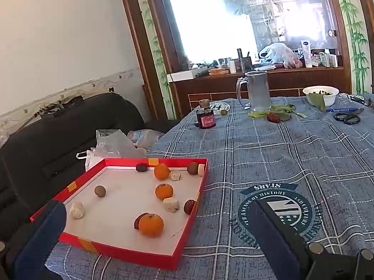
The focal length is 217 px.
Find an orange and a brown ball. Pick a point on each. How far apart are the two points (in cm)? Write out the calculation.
Orange: at (151, 225), depth ≈ 28.0 cm
Brown ball: at (100, 190), depth ≈ 40.1 cm
Gap across the image ≈ 10.3 cm
Depth gap = 40.1 − 28.0 = 12.1 cm
Distance = √(gap across the image² + depth gap²) = √(10.3² + 12.1²) = 15.9 cm
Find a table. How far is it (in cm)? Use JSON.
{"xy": [317, 162], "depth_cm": 34.8}
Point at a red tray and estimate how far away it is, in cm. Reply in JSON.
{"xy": [176, 255], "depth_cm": 23.1}
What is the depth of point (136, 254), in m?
0.234
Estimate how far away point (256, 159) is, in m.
0.434
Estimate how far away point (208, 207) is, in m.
0.334
